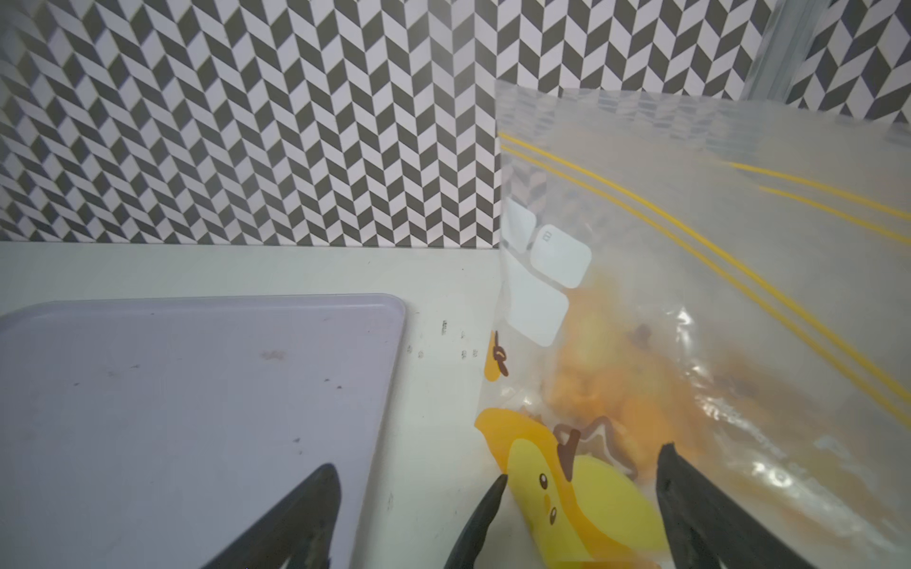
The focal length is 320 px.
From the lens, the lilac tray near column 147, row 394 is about 0.251 m away.
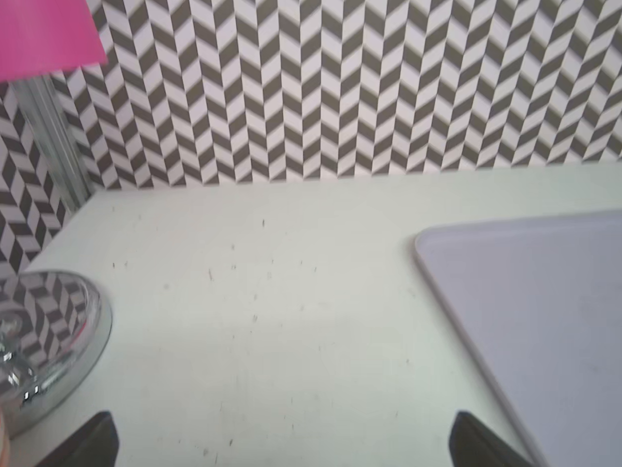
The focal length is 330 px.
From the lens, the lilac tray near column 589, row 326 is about 0.245 m away.
